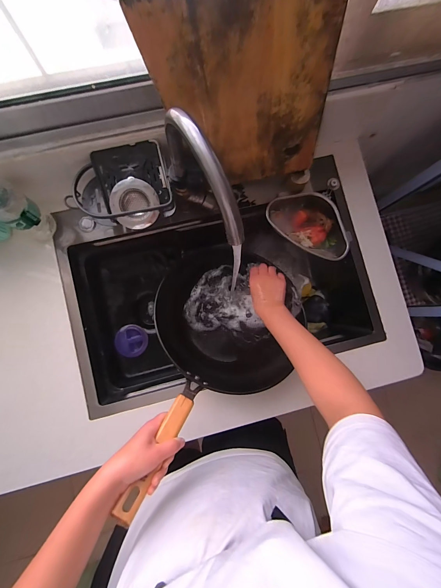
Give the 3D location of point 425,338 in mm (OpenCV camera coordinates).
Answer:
(960, 209, 1235)

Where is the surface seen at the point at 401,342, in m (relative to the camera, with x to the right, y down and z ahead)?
(0.416, 0.112, 0.607)

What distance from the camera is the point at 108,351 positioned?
63.0 cm

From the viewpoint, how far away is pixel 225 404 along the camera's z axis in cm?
61.4

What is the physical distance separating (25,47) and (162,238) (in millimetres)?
399

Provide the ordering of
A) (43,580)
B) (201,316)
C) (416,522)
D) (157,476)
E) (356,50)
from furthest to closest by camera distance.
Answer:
(201,316) > (356,50) > (157,476) > (43,580) > (416,522)

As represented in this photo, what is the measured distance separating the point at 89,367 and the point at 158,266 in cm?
30.2

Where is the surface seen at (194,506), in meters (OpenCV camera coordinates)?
(-0.038, 0.305, 0.378)

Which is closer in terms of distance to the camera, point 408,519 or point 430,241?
point 408,519

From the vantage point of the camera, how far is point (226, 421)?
0.587m

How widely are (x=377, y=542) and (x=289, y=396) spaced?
388 mm

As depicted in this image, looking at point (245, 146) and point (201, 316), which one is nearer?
point (245, 146)

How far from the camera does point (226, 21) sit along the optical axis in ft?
0.994

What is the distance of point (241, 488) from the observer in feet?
1.357

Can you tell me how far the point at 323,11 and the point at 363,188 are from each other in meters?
0.399

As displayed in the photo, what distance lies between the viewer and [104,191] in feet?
1.602

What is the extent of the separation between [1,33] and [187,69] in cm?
29.1

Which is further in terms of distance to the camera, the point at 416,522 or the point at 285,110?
the point at 285,110

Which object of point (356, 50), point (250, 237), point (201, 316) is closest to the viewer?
point (356, 50)

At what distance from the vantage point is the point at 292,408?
566mm

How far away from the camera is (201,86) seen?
37.3cm

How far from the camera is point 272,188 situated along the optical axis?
25.34 inches

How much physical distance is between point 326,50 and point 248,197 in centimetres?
29.3
